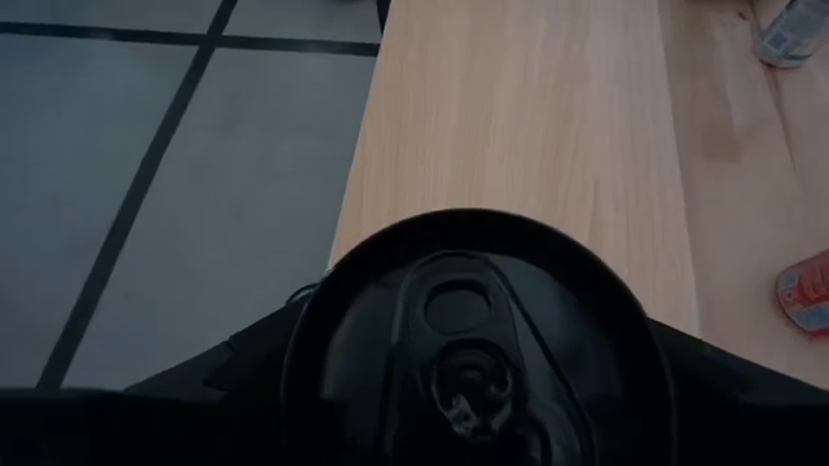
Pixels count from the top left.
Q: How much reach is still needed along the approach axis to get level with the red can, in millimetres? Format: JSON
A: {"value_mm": 198}
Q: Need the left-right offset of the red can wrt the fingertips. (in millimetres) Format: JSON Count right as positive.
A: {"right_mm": 292}
